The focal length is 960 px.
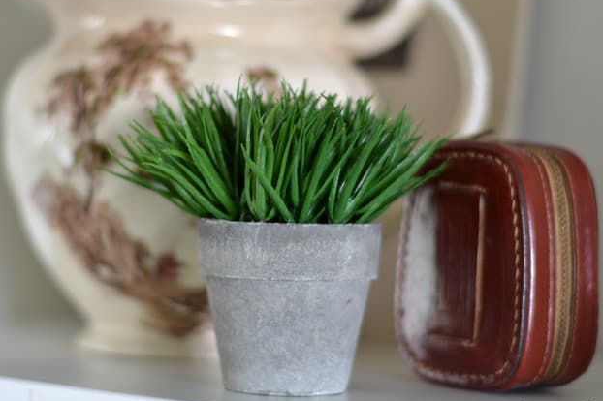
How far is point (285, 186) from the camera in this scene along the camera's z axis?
1.32 feet

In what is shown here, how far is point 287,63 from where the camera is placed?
1.73 ft

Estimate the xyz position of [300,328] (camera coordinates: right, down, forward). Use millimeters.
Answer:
(-1, 55, 411)

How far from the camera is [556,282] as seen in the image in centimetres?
42

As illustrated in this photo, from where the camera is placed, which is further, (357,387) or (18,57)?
(18,57)

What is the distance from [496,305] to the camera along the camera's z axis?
43cm

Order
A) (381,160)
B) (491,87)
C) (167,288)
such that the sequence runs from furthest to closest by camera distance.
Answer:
1. (491,87)
2. (167,288)
3. (381,160)

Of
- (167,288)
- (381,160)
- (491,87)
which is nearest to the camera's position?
(381,160)

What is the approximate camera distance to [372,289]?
2.15ft

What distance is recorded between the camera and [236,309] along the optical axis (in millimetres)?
416

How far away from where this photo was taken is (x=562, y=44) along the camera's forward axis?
0.63 meters

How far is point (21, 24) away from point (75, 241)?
0.22m

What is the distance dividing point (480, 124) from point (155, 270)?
0.20 metres

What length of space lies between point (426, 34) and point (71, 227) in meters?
0.28

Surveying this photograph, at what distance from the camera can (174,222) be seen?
0.51 metres

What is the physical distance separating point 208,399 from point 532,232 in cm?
15

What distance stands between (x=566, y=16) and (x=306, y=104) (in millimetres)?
292

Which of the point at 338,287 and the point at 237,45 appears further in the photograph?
the point at 237,45

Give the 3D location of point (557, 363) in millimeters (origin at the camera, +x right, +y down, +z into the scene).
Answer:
(113, 72, 431)

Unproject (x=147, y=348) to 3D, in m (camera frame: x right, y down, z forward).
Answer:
(-0.09, 0.08, 0.55)

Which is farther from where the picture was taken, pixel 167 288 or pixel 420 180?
pixel 167 288

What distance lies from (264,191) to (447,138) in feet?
0.30

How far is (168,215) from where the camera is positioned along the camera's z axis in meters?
0.51
